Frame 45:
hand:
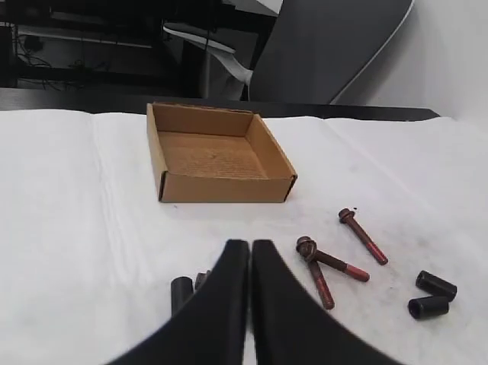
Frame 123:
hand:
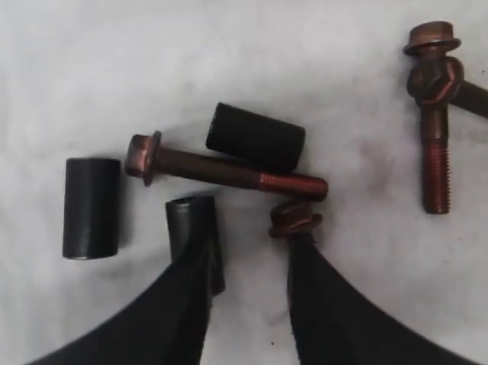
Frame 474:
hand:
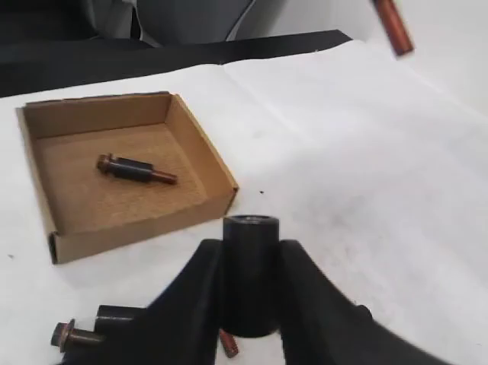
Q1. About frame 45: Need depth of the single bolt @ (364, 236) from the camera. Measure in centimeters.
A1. 42.0

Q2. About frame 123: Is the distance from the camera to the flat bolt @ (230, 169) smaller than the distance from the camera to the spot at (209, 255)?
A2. No.

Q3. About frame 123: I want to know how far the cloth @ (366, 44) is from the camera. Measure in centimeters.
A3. 15.8

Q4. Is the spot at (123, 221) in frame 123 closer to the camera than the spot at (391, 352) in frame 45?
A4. Yes.

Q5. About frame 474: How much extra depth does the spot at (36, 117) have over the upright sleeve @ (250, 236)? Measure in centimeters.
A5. 25.2

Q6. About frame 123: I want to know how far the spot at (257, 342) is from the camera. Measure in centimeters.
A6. 14.6

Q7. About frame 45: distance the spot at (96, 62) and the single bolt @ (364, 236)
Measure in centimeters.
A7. 241.4

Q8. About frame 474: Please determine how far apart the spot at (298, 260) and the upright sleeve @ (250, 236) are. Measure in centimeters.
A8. 1.6

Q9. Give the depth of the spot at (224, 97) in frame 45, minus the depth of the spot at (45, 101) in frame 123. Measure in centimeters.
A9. 180.3

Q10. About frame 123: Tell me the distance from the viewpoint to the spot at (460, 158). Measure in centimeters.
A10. 15.8

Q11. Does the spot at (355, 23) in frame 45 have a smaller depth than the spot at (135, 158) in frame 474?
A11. No.

